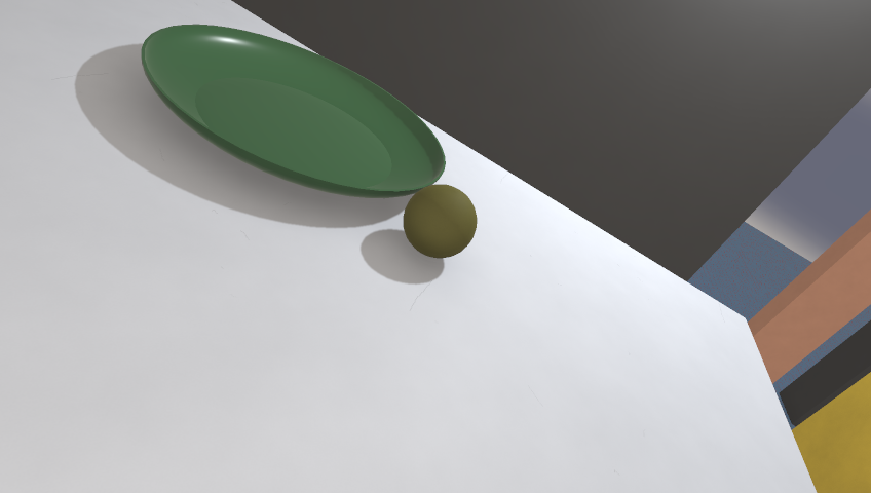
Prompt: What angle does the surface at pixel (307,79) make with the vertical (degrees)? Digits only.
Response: 64

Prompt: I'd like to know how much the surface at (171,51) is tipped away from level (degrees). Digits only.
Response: 38

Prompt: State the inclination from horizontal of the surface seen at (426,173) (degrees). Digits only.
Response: 38

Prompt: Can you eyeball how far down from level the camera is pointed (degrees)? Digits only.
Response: 30

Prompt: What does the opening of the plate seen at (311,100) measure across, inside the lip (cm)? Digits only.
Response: 26.0

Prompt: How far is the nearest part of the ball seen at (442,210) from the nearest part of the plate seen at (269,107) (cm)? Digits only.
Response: 0.7

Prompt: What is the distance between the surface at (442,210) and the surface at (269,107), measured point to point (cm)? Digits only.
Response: 21.5

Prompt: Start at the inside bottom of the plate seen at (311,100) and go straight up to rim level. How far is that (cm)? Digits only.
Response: 2.9

